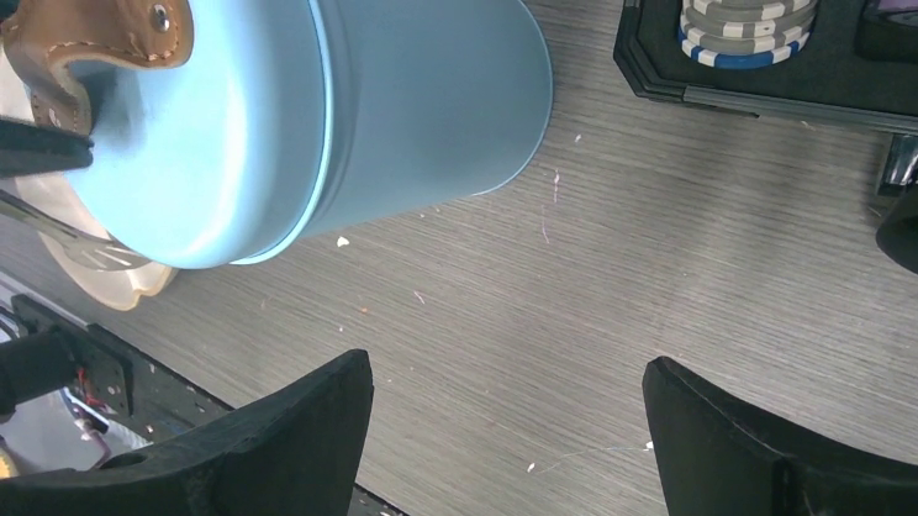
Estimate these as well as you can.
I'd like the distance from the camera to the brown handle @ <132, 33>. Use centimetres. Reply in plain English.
From the lens, the brown handle @ <132, 33> is about 11.6 cm away.

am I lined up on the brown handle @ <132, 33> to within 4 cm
no

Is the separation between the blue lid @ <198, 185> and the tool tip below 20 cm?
yes

